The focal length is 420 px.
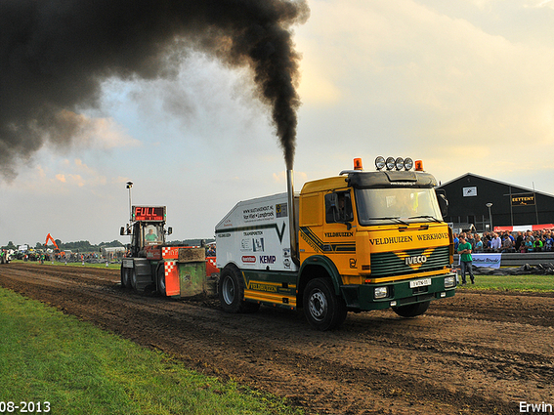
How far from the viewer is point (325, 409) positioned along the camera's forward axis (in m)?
4.58

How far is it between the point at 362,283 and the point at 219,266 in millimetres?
5795

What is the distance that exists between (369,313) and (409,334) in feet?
7.86

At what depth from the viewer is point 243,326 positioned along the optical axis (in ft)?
31.0

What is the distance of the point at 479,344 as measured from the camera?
21.8ft

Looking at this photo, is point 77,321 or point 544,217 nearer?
point 77,321

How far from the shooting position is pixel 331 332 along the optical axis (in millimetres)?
8160

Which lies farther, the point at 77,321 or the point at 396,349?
the point at 77,321

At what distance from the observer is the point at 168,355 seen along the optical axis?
708 centimetres

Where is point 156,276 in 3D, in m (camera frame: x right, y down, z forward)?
(-4.69, 2.71, 16.56)

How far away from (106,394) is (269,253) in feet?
17.6

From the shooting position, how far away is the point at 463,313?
9178mm

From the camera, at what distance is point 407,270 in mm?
7738

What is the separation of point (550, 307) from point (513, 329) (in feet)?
8.55

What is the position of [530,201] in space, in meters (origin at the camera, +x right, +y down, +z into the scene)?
(24.78, -0.56, 40.83)

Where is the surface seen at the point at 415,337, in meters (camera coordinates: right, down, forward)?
(2.46, 2.30, 7.42)

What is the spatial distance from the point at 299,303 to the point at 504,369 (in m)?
4.42

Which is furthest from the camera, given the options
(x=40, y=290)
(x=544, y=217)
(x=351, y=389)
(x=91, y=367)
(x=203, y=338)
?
(x=544, y=217)

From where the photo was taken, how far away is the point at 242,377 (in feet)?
19.1

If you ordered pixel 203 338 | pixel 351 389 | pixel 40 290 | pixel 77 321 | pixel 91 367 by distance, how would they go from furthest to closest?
pixel 40 290, pixel 77 321, pixel 203 338, pixel 91 367, pixel 351 389

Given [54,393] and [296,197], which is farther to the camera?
[296,197]

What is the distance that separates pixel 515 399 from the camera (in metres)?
4.48

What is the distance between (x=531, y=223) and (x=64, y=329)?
4344 cm
